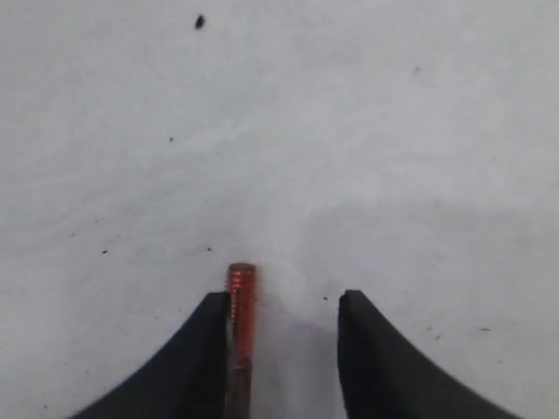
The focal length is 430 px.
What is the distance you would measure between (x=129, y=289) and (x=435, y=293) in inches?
3.94

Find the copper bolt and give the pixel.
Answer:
[242, 297]

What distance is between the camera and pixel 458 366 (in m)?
0.147

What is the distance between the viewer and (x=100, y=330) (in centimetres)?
14.0

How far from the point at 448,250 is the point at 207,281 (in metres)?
0.079

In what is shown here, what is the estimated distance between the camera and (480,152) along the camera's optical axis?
13.4cm

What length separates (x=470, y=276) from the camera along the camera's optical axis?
14.2cm

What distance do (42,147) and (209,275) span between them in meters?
0.064

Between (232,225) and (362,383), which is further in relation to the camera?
(232,225)

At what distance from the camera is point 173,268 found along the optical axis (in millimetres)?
138

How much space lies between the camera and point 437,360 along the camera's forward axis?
0.146 m

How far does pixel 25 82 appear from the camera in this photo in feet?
0.414

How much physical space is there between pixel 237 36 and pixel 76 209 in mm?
73

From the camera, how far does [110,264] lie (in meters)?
0.137

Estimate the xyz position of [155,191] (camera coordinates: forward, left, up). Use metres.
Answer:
(0.133, 0.040, -0.001)

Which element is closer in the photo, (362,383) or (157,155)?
(362,383)

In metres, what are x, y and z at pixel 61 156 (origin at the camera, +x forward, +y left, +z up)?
(0.131, 0.068, 0.010)
